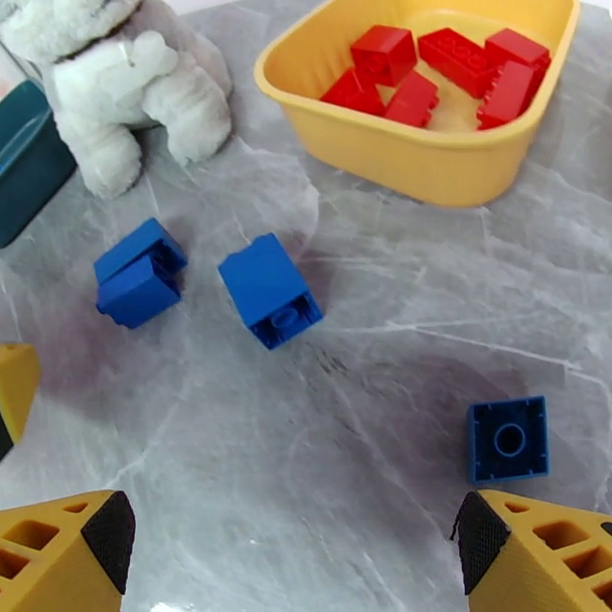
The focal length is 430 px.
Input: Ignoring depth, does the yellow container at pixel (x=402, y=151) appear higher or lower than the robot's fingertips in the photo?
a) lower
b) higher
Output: b) higher
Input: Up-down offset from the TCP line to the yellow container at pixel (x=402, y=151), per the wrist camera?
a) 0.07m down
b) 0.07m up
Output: b) 0.07m up
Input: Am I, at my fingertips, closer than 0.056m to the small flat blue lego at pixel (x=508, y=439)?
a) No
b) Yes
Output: a) No
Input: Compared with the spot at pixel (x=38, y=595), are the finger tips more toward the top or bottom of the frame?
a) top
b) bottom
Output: a) top
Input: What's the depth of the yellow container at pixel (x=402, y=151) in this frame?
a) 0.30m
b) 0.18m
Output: b) 0.18m
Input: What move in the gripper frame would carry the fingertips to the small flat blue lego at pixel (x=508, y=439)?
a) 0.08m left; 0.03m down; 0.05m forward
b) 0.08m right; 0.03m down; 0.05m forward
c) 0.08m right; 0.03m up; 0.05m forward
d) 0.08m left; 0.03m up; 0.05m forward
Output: b) 0.08m right; 0.03m down; 0.05m forward
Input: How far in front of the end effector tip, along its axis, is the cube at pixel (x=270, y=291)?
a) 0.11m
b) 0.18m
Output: a) 0.11m
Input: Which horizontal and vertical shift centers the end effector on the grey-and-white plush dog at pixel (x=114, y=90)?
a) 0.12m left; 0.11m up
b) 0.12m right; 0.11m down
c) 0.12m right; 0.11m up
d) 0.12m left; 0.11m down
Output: a) 0.12m left; 0.11m up
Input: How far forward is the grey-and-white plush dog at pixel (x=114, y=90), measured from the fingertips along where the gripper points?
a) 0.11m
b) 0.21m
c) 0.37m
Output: b) 0.21m
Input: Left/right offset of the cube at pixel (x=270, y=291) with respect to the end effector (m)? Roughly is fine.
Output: 0.01m left
